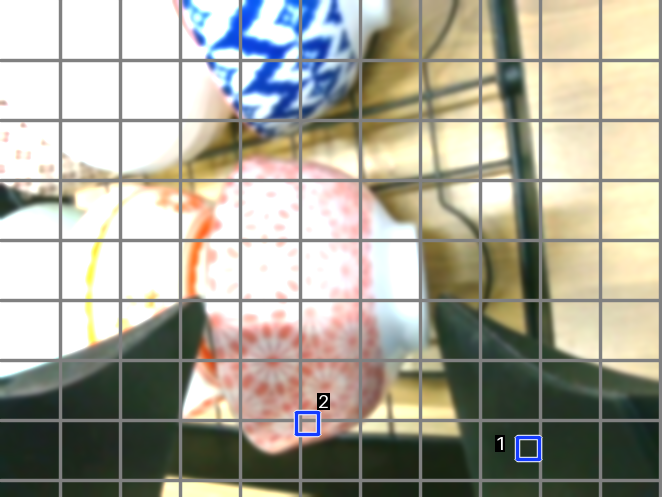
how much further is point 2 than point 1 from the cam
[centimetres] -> 4.8cm
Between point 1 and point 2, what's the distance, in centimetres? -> 6.8cm
